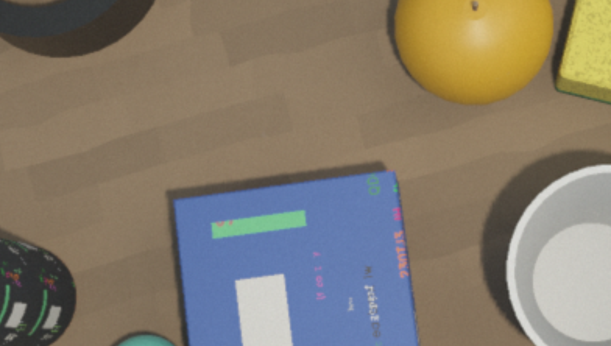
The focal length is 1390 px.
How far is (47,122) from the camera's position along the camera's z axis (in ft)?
2.321

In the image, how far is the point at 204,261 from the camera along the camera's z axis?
628mm

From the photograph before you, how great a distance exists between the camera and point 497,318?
0.673 meters

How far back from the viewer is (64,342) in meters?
0.693

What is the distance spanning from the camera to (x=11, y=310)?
0.593m

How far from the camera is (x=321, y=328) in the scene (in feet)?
2.032

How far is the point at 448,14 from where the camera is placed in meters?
0.624

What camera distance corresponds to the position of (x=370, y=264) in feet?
2.036
